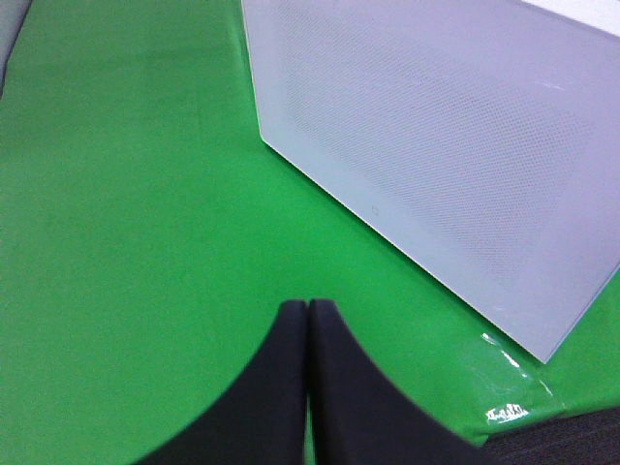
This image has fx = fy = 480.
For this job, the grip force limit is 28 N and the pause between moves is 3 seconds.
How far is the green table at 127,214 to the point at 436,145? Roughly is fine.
about 32 centimetres
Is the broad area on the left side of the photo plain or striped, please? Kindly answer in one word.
Plain
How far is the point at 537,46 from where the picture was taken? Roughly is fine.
about 24 centimetres
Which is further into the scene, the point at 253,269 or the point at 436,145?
the point at 253,269
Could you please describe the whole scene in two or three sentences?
A large pale grey panel with a fine texture fills the upper right, beside a broad, bright green surface. A dark, blurry pointed shape, likely part of the gripper, rises from the bottom edge. A dark grey area shows in the bottom right corner.
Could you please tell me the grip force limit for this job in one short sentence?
The grip force limit is 28 N.
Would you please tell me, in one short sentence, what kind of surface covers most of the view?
Most of the view is covered by a smooth, bright green surface.
